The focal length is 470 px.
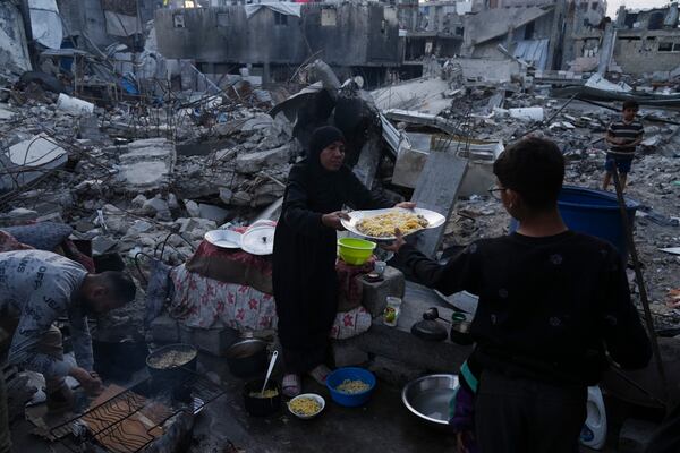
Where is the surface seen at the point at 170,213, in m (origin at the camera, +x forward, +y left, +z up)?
(7.94, 2.87, 0.22)

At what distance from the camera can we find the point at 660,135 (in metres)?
13.4

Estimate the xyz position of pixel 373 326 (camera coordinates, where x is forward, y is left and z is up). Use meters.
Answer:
(4.03, -0.29, -0.86)

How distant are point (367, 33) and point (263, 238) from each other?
2842 cm

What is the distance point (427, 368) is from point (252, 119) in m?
11.8

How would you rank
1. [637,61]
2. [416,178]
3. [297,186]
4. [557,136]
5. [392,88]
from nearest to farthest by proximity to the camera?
[297,186], [416,178], [557,136], [392,88], [637,61]

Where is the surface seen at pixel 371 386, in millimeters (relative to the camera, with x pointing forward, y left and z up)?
(3805, -253, -1301)

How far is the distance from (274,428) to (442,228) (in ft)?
13.1

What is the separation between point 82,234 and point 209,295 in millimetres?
2944

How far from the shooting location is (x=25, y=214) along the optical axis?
242 inches

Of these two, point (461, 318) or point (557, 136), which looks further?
point (557, 136)

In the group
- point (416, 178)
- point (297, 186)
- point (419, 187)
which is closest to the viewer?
point (297, 186)

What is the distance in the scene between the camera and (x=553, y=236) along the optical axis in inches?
68.1

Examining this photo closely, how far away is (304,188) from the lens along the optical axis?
3441mm

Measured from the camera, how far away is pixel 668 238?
692 cm

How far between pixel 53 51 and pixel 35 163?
19.6 m

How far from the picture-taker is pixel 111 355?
13.2 feet

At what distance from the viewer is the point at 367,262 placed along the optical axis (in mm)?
4281

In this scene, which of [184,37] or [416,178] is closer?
[416,178]

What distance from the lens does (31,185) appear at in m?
8.04

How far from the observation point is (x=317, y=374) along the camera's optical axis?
4.01m

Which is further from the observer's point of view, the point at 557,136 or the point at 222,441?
the point at 557,136

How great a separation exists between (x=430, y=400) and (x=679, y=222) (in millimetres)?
6220
